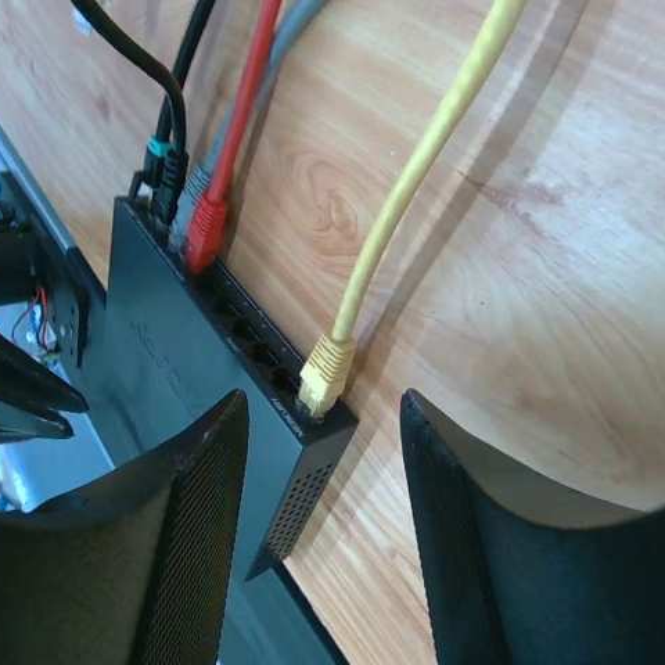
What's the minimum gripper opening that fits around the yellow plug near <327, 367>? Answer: About 15 mm, judging by the image.
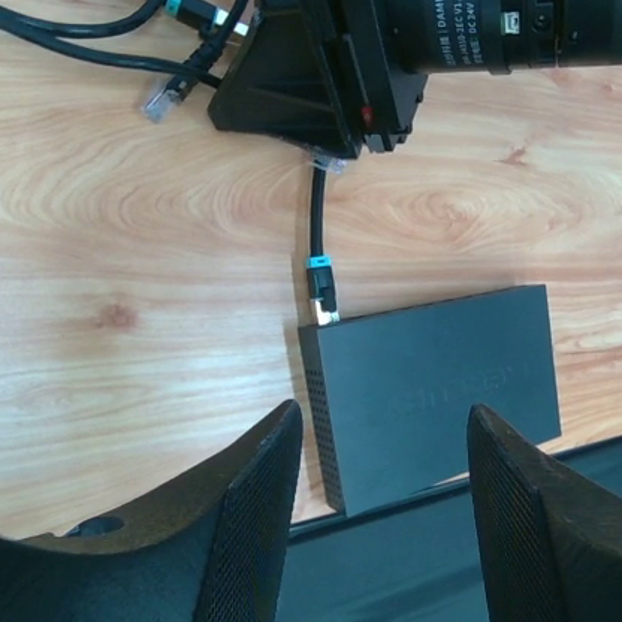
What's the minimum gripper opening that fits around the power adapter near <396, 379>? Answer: About 97 mm, judging by the image.
